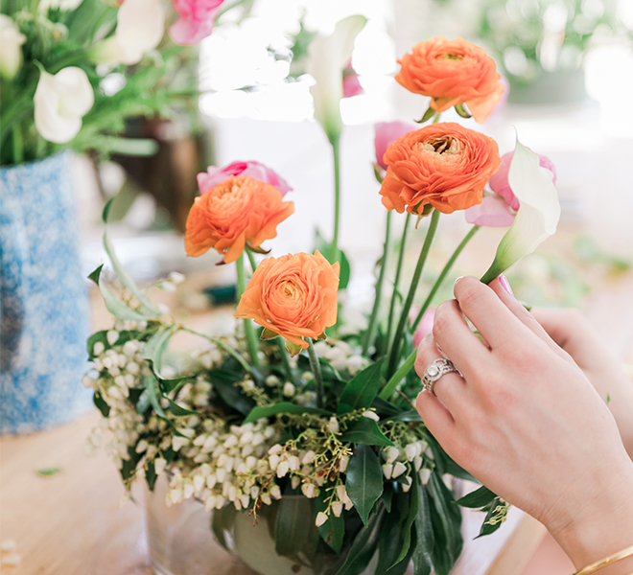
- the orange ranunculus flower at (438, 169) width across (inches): 2.5
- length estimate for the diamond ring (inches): 0.8
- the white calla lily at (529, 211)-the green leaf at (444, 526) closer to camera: white calla lily
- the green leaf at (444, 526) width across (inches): 0.6
